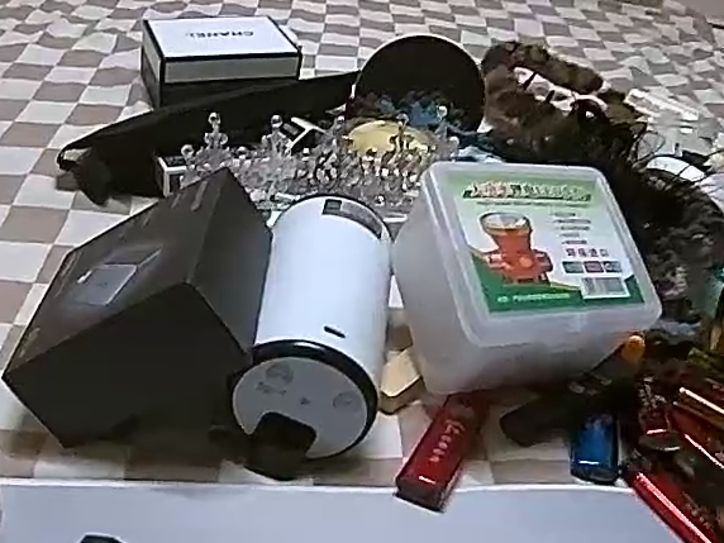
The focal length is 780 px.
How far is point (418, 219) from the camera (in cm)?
35.2
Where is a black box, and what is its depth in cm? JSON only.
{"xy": [139, 329], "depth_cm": 27.1}
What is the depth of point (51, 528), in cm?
26.5
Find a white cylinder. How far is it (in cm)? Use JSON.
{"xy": [323, 318], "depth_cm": 31.0}
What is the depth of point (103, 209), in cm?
44.5
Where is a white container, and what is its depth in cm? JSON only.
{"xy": [519, 267], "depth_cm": 33.1}
